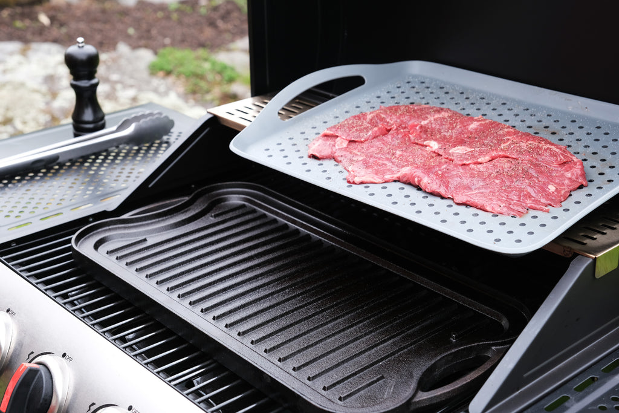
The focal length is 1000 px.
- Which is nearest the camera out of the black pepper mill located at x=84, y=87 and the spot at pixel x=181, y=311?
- That's the spot at pixel x=181, y=311.
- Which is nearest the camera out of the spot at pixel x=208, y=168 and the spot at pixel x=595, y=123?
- That's the spot at pixel x=595, y=123.
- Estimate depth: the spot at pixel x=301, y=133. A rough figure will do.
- It's roughly 1.3 m from the lens.
